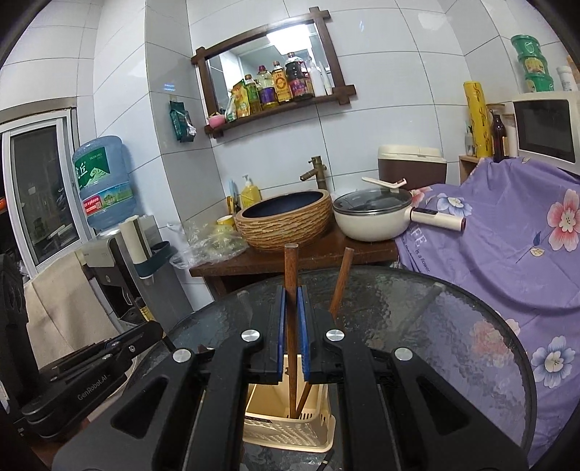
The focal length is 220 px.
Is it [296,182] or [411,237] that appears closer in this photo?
[411,237]

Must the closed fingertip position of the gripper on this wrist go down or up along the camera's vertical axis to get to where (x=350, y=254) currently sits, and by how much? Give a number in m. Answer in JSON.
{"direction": "up", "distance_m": 0.020}

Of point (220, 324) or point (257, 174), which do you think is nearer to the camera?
point (220, 324)

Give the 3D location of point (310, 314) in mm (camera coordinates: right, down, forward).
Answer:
(9, 36, 94)

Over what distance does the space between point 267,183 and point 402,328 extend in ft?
3.098

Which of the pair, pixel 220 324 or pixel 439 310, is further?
pixel 220 324

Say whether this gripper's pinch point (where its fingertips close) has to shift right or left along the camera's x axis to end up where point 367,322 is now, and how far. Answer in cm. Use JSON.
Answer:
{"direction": "right", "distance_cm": 15.3}

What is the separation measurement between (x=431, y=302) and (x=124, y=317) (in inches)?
48.46

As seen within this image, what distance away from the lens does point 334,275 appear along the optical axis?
592 mm

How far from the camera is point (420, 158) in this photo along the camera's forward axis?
27.89 inches

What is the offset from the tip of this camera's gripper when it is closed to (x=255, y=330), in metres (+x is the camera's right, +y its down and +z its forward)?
(-0.015, 0.001, -0.048)

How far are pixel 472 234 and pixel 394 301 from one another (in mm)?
327

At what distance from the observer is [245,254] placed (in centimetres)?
85.2

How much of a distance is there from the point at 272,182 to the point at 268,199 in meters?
0.136

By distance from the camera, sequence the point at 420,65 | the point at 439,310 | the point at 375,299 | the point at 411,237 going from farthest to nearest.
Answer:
the point at 420,65 → the point at 411,237 → the point at 375,299 → the point at 439,310

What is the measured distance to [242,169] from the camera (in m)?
1.125

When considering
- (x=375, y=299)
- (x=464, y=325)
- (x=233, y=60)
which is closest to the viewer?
(x=464, y=325)

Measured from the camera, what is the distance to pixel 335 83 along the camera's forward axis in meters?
0.833

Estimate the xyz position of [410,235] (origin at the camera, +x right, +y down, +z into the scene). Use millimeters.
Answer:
(386, 5, 639)

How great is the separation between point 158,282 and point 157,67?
3.248 ft

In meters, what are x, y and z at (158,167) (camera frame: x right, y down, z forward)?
(-0.538, -0.271, 0.773)

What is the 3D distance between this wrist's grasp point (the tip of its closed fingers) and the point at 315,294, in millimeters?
422

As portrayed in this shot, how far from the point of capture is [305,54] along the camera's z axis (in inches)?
32.62

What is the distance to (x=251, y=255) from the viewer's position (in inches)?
33.04

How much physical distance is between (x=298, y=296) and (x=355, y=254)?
0.578 metres

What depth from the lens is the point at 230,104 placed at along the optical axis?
3.007 feet

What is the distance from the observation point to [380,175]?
85.5 cm
